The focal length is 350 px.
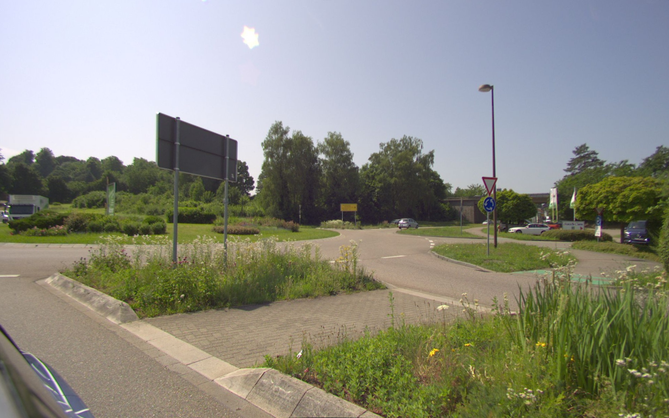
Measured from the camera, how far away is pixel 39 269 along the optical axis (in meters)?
9.57

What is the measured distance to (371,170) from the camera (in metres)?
78.9

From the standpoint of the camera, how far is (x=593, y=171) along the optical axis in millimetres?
71691

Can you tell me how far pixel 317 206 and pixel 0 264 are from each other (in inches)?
2229

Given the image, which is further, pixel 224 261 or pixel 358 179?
pixel 358 179

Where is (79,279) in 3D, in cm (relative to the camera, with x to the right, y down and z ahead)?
(-523, 145, 728)

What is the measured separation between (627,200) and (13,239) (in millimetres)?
32108

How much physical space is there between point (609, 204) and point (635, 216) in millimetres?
1322

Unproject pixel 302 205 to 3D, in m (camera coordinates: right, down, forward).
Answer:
(-5.04, -0.41, 65.92)

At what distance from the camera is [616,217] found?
19.6m

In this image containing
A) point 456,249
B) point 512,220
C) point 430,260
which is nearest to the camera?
point 430,260

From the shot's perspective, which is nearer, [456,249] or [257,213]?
[456,249]

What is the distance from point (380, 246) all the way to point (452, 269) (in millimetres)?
9615

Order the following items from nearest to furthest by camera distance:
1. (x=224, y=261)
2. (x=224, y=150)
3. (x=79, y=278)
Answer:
1. (x=79, y=278)
2. (x=224, y=150)
3. (x=224, y=261)

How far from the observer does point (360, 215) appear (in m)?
74.1

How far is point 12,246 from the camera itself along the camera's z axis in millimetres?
15373

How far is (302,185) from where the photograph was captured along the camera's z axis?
62697 millimetres

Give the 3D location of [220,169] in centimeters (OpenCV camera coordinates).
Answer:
(-275, -93, 881)

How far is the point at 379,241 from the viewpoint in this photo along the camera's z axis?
80.8 ft

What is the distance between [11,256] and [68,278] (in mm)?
6912

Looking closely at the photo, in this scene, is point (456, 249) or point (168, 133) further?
point (456, 249)

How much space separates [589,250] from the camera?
801 inches

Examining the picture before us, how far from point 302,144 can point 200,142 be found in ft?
187
